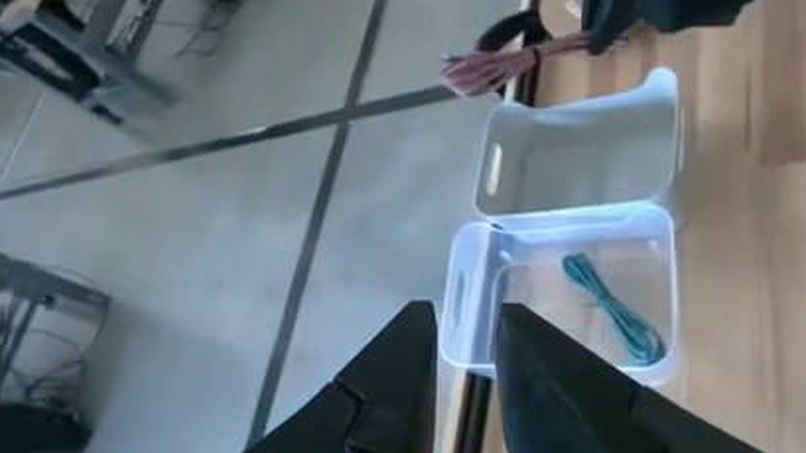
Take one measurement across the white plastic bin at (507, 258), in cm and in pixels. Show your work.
Actual size ≈ 20.6 cm
Edges: (446, 294), (676, 294)
Apparent size = 676 - 446 = 230 px
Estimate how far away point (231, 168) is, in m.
2.834
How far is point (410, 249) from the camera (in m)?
1.963
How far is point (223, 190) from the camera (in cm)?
280.1
